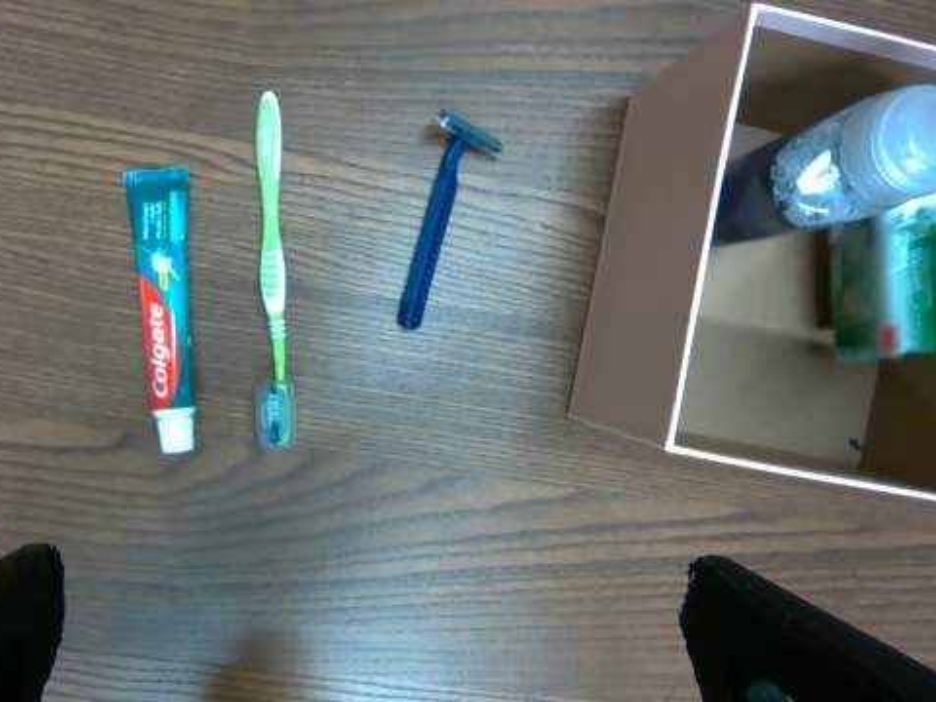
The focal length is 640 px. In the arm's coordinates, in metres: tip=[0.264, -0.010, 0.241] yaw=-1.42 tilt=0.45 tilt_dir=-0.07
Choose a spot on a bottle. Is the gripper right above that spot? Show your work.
Bottle: at (897, 145)
Going straight down, the gripper lands at: (327, 406)
Error right in the picture ≈ 0.205 m
Error up in the picture ≈ 0.111 m
Picture right, in the arm's axes = (cos(yaw), sin(yaw)) = (cos(-1.42), sin(-1.42)) = (0.150, -0.989)
Picture up, in the arm's axes = (-sin(yaw), cos(yaw)) = (0.989, 0.150)
Move = error right × picture right + error up × picture up = 0.205 × (0.150, -0.989) + 0.111 × (0.989, 0.150) = (0.141, -0.186) m
Goal = tip + move = (0.264, -0.010) + (0.141, -0.186) = (0.405, -0.196) m
Distance to move = √(0.141² + (-0.186)²) = 0.233 m
Lined up (within 0.02 m)? 0.233 ≥ 0.02, so no
